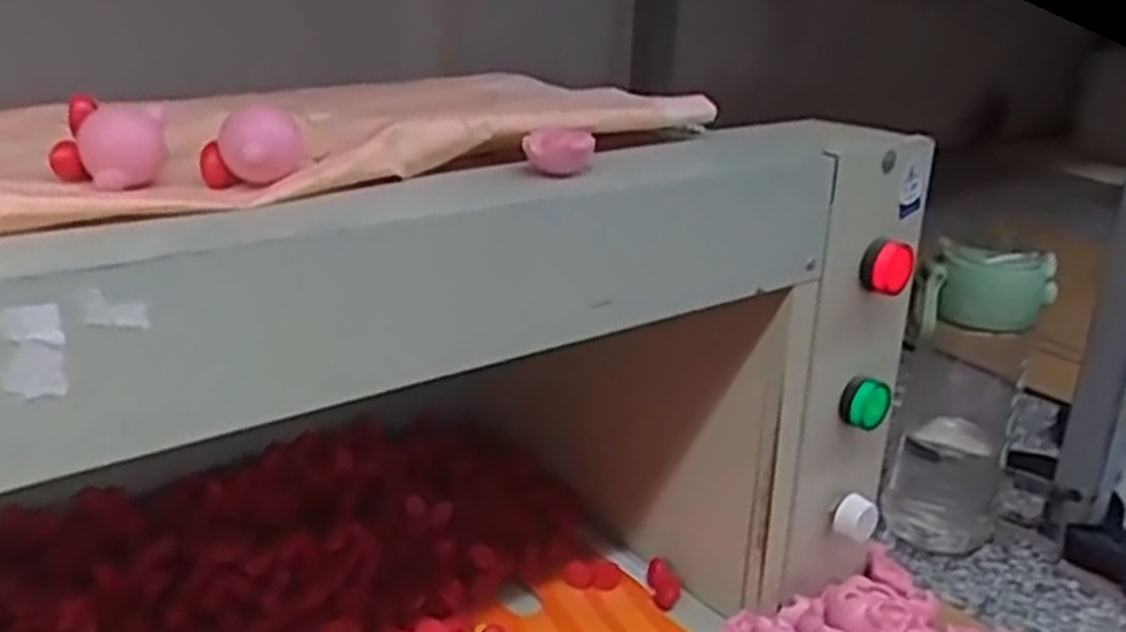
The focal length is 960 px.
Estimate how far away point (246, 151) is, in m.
0.34
